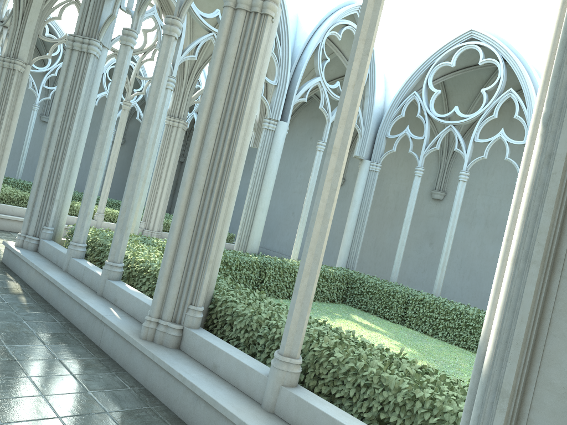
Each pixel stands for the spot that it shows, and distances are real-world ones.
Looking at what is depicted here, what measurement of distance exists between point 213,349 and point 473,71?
13723 millimetres

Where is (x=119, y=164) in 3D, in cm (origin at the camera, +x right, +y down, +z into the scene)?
(-907, -265, 2712)

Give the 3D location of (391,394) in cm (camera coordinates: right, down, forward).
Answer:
(79, 134, 361)

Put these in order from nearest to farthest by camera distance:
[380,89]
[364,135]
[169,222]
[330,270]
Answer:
[330,270]
[364,135]
[380,89]
[169,222]

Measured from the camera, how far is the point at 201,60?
48.3 ft

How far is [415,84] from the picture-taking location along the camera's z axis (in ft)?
45.3

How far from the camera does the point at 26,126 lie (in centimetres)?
2370

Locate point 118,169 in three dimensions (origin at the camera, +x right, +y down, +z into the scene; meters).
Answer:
(-9.12, -2.40, 27.11)

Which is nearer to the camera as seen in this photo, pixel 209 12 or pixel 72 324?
pixel 72 324

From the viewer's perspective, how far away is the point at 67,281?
21.7 feet

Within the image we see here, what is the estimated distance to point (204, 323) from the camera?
17.2 feet

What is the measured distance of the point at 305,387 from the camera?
423 cm

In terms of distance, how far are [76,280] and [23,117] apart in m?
20.1

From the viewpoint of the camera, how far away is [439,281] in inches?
478

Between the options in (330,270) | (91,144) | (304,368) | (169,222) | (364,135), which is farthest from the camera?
(91,144)

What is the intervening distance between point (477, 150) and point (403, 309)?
7.47 meters

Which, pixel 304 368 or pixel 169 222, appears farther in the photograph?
pixel 169 222

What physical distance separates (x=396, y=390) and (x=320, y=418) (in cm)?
60

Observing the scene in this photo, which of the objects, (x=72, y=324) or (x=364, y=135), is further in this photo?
(x=364, y=135)

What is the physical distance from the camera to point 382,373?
373cm

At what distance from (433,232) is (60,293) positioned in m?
13.4

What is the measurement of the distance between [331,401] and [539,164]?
8.45 feet

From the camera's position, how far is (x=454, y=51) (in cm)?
1312
